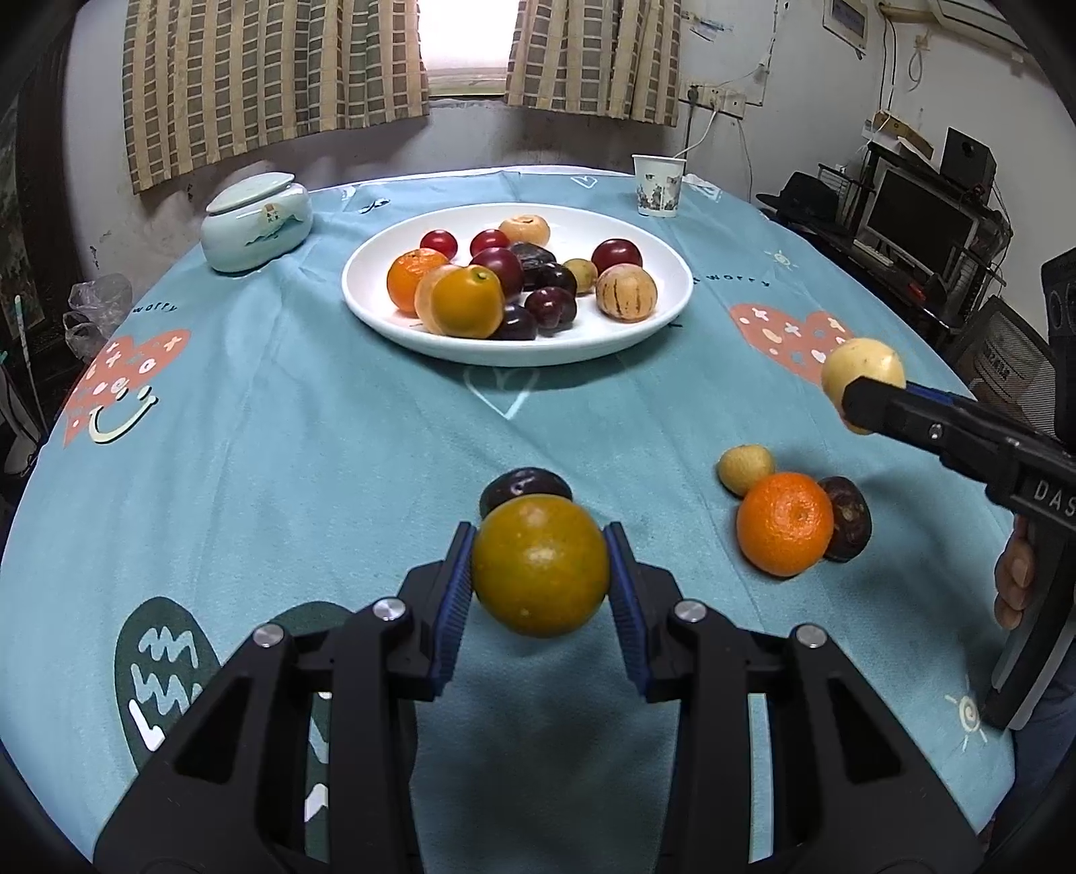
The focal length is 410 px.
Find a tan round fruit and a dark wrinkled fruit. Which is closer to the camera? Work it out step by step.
Tan round fruit: pixel (625, 286), depth ≈ 24.8 cm
Dark wrinkled fruit: pixel (524, 481), depth ≈ 15.4 cm
Compare the depths: 15.4 < 24.8
Closer to the camera: dark wrinkled fruit
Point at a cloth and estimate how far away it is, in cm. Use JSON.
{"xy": [300, 459], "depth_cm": 17.7}
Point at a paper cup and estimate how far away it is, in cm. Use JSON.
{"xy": [659, 174], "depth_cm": 43.5}
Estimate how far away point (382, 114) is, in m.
0.702
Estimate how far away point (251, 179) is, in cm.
31.6
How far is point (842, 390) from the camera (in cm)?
12.4
